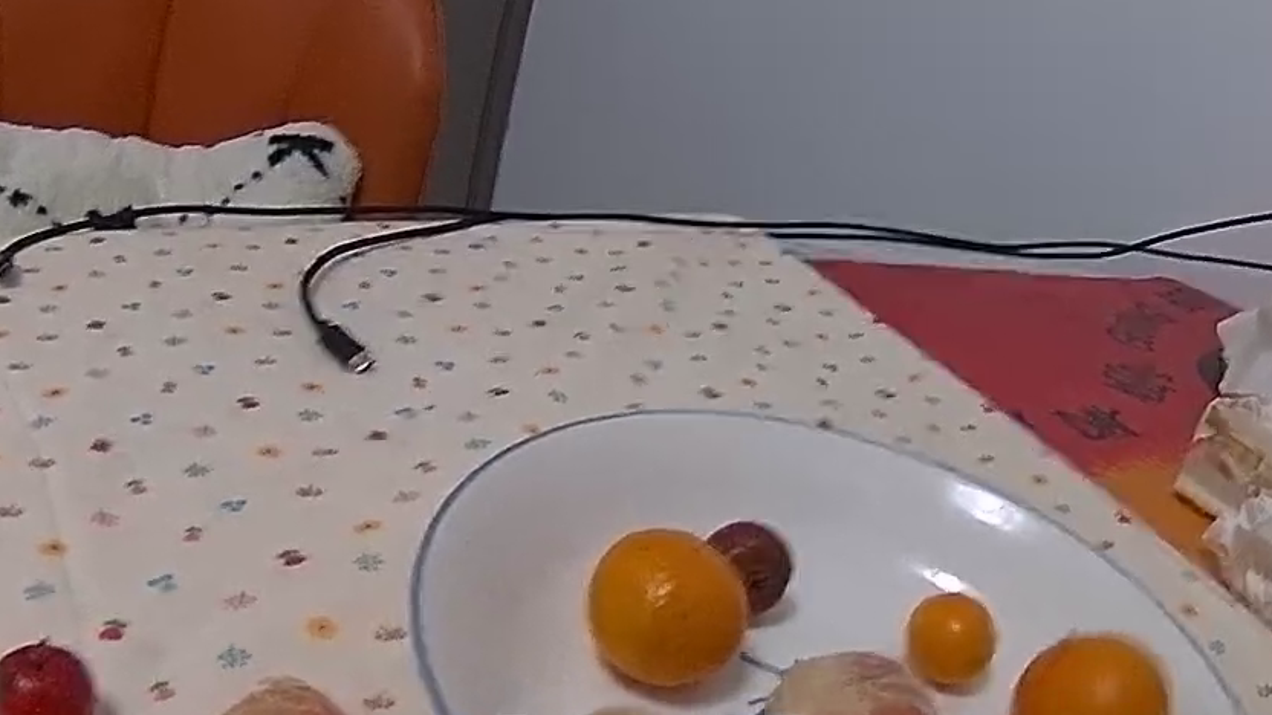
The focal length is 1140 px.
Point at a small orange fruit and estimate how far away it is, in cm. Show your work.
Location: (670, 611)
Endpoints: (587, 595), (747, 622)
Size in the image = sqrt((747 - 587)^2 + (622 - 595)^2) = 162 px
True size ≈ 3.8 cm
Distance = focal length * true size / size in the image = 1140 * 3.8 / 162 = 26.7 cm
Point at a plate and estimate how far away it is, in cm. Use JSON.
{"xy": [882, 527], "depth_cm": 34.0}
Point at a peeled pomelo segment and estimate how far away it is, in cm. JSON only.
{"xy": [866, 714], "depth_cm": 25.6}
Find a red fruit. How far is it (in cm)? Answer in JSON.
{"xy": [42, 700], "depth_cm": 20.9}
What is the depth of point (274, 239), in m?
0.49
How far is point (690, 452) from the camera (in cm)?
33.0
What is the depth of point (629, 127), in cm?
157.2
